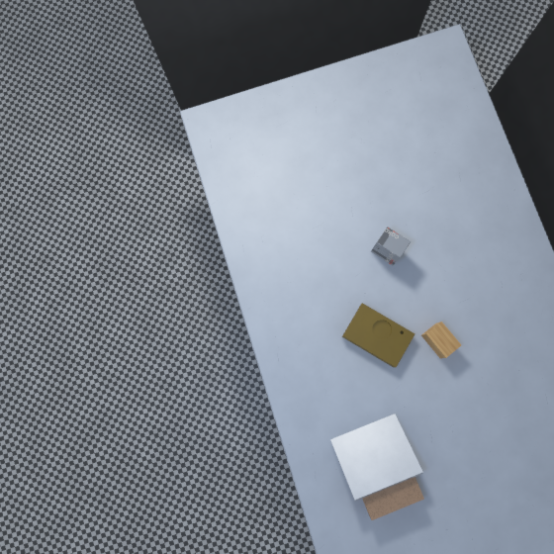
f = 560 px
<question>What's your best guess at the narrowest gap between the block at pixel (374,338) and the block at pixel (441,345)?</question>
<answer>0.015 m.</answer>
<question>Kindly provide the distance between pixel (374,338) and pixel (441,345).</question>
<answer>0.114 m.</answer>
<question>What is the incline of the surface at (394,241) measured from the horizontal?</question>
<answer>0°.</answer>
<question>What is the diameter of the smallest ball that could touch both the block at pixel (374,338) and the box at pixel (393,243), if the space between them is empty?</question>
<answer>0.091 m.</answer>
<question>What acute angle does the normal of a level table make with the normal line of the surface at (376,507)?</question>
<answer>0°.</answer>
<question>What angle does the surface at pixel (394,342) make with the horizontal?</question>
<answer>1°.</answer>
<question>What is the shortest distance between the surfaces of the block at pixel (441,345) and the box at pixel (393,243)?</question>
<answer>0.128 m.</answer>
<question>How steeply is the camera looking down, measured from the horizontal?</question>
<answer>81°.</answer>
